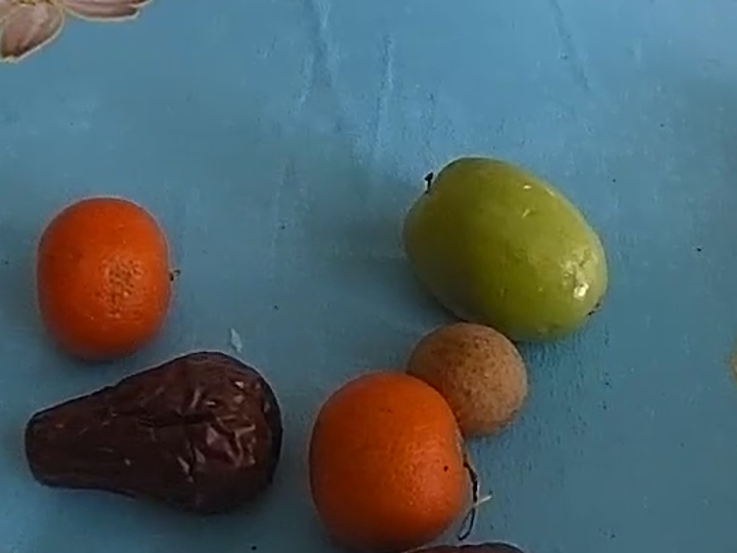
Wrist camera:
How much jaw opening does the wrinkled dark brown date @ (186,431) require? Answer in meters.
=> 0.029 meters.
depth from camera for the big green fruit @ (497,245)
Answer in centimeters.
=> 18.9 centimeters.
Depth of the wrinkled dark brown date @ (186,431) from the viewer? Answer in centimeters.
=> 16.4 centimeters.
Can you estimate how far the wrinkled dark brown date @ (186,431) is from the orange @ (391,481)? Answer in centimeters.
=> 4.2 centimeters.
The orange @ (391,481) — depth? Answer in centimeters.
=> 15.6 centimeters.
